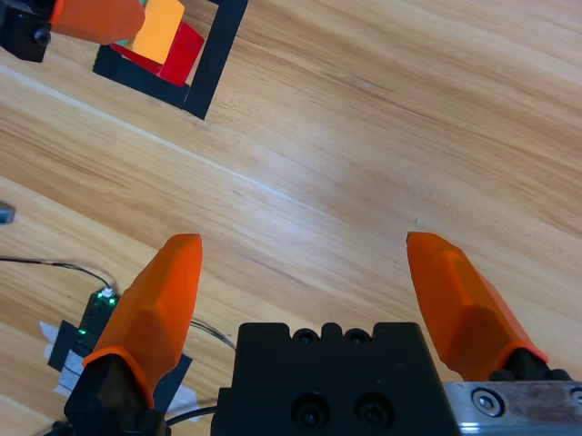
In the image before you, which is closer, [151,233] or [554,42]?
[554,42]

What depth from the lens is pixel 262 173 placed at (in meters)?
0.286

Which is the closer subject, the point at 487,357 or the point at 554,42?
the point at 487,357

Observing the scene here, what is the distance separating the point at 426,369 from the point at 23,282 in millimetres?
387

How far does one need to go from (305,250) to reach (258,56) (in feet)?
0.506

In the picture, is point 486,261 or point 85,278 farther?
point 85,278

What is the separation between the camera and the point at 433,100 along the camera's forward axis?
0.257 m

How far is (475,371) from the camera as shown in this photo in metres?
0.106

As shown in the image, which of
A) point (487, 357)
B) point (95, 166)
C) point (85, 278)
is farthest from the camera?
point (85, 278)

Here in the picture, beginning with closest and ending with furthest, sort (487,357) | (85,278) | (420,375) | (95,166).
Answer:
(420,375) < (487,357) < (95,166) < (85,278)

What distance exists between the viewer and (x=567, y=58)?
24.1 cm

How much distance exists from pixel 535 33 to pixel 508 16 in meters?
0.021

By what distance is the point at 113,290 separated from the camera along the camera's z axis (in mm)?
321

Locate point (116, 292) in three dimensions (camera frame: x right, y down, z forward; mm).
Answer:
(-160, 62, 326)

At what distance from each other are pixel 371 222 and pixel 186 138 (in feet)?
0.534

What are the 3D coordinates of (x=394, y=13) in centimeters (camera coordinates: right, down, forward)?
(7.3, -15.0, 24.9)

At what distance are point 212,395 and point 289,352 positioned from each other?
296mm

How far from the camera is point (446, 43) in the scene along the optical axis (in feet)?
0.816

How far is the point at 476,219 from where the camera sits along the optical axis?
0.270 metres

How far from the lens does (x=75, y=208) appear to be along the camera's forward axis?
314mm

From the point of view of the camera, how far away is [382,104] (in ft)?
0.862

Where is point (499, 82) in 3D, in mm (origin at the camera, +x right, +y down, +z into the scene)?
(148, -101, 249)
